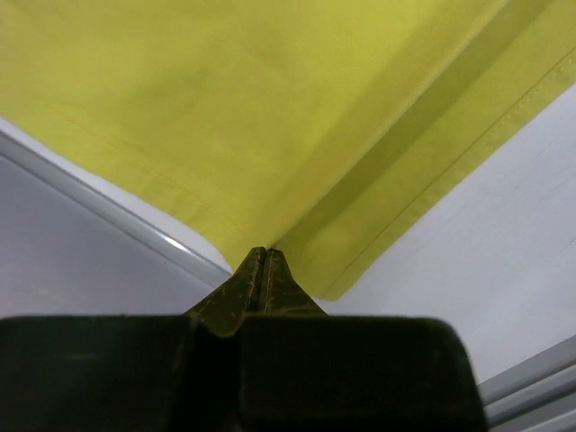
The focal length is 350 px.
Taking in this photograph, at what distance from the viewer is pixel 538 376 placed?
20.6 centimetres

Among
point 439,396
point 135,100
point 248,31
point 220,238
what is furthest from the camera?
point 220,238

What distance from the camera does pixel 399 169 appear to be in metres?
0.151

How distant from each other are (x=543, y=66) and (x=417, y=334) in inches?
5.30

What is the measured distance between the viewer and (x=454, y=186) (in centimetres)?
15.1

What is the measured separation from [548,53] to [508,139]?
3.1 centimetres

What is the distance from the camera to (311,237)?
173mm

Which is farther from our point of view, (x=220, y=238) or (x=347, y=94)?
(x=220, y=238)

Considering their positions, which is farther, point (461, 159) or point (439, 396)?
point (461, 159)

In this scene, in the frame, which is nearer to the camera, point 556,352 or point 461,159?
point 461,159

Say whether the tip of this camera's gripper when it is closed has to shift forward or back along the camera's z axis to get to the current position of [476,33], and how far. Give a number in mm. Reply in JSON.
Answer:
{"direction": "back", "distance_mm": 29}

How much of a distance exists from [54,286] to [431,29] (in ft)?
0.837

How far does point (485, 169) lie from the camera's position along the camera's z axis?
14.5cm

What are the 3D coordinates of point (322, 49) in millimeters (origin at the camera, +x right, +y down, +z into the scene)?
(16, -65, 134)

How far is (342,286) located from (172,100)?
123mm

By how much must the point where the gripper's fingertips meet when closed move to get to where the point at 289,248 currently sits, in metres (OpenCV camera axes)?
(0.009, -0.002, 0.028)

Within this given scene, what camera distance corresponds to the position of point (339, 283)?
184 millimetres

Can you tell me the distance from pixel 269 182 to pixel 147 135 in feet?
0.206

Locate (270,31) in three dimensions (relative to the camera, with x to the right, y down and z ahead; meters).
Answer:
(-0.004, -0.072, 0.134)

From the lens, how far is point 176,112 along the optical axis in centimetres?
16.0

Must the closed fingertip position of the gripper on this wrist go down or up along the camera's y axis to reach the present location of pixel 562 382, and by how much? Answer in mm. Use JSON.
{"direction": "down", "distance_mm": 79}

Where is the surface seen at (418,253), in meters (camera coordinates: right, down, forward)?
(0.068, 0.017, 0.173)

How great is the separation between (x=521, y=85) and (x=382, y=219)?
2.87 inches

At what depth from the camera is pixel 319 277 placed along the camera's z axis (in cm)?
18.2

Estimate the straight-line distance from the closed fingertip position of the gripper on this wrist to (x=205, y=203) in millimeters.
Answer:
51

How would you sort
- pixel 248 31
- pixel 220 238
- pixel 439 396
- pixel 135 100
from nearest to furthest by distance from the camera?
1. pixel 439 396
2. pixel 248 31
3. pixel 135 100
4. pixel 220 238

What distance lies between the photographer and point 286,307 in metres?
0.086
